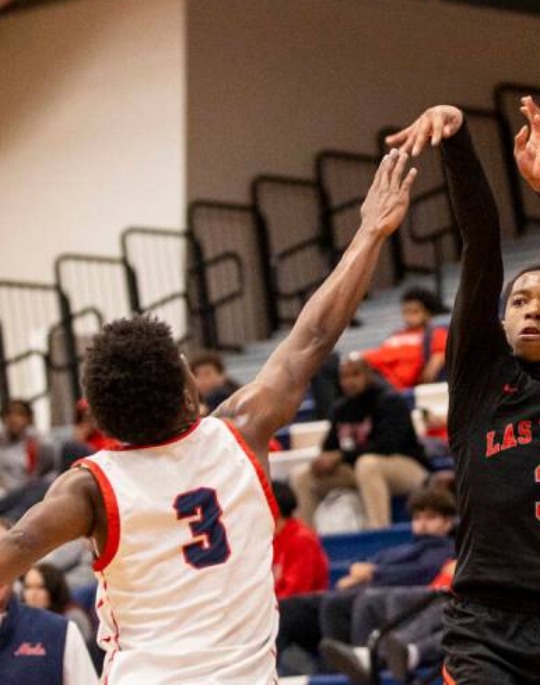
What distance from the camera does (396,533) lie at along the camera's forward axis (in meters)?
12.6

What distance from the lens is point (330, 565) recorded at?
41.7 feet

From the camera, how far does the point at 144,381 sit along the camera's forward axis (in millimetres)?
4731

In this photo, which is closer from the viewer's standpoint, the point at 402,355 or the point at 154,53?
the point at 402,355

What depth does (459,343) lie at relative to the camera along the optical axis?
5.38 metres

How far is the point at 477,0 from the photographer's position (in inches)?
797

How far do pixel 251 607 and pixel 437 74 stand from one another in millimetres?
15512

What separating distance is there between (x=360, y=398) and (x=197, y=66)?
618 cm

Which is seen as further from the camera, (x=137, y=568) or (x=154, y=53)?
(x=154, y=53)

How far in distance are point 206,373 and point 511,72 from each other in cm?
748

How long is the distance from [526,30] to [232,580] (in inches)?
638

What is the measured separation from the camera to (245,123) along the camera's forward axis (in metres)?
18.9

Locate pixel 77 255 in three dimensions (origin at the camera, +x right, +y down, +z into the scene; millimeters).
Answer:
(-1600, -722, 18676)

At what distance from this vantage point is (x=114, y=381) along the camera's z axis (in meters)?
4.72

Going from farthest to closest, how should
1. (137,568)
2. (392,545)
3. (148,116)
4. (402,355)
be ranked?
(148,116), (402,355), (392,545), (137,568)

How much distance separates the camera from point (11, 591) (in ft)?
23.8

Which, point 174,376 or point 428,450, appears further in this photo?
point 428,450

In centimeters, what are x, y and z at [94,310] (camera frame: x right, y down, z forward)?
(-130, -24, 1662)

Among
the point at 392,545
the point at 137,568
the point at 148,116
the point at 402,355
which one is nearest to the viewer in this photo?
the point at 137,568

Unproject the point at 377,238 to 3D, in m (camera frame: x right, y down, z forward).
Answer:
(0.25, -0.24, 5.16)

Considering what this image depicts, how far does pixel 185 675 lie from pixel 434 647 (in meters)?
5.30

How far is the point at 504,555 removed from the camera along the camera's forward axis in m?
5.17

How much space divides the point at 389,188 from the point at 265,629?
1.14 metres
